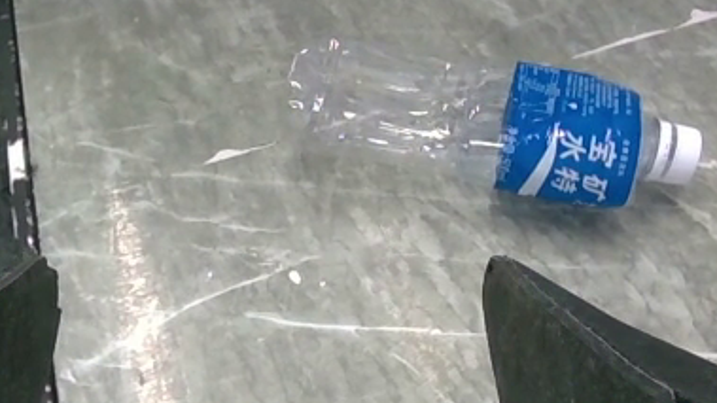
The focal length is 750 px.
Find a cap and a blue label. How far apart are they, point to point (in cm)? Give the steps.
Cap: at (682, 142), depth ~ 36.6 cm
Blue label: at (572, 123), depth ~ 36.2 cm
Gap in the image plane ~ 5.7 cm
Depth gap = 36.6 - 36.2 = 0.4 cm
Distance = sqrt(gap in the image plane**2 + depth gap**2) = sqrt(5.7**2 + 0.4**2) = 5.7 cm
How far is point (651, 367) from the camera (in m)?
0.087
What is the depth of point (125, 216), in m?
0.424
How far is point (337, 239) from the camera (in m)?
0.404
